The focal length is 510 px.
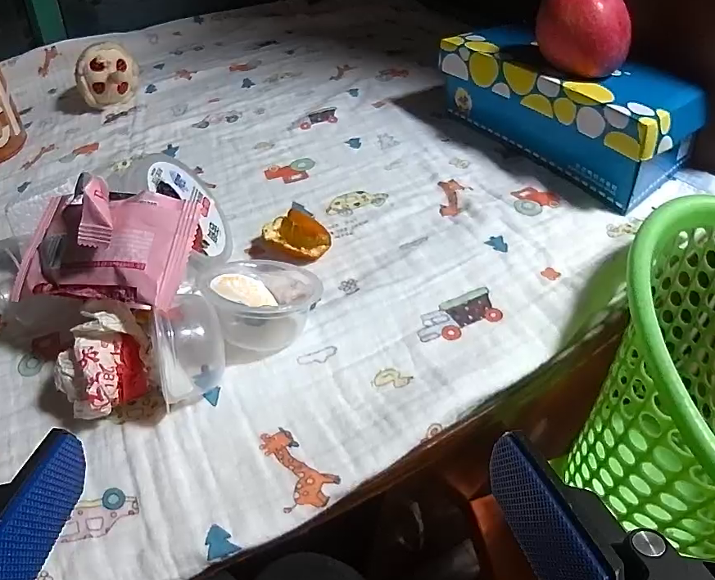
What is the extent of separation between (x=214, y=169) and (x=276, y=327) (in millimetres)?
224

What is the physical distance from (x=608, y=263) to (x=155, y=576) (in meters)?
0.348

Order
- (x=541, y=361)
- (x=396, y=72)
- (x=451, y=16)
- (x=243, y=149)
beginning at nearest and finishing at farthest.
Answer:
(x=541, y=361) < (x=243, y=149) < (x=396, y=72) < (x=451, y=16)

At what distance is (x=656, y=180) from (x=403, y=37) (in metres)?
0.459

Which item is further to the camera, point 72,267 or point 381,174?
point 381,174

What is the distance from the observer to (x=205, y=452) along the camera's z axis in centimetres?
24.6

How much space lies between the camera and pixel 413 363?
0.937 ft

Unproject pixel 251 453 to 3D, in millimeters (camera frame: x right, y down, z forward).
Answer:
(-54, 85, 247)

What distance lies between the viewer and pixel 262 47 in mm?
672

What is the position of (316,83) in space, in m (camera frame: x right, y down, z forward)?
(-0.043, -0.248, 0.570)

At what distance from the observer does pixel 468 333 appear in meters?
0.300

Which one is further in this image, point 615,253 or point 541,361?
point 615,253

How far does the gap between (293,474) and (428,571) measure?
0.735m

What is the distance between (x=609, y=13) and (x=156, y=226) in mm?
378

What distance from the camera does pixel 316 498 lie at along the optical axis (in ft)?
0.750

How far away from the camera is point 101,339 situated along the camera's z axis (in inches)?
9.47

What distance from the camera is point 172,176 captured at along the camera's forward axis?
10.98 inches

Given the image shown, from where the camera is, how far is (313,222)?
359 mm

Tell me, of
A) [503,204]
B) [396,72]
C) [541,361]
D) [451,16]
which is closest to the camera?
[541,361]

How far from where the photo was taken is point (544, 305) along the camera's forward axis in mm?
313

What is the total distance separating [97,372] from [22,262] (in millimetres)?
106

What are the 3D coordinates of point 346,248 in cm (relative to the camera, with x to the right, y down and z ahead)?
(-0.7, -3.0, 36.2)

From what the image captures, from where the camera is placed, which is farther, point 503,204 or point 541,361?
point 503,204
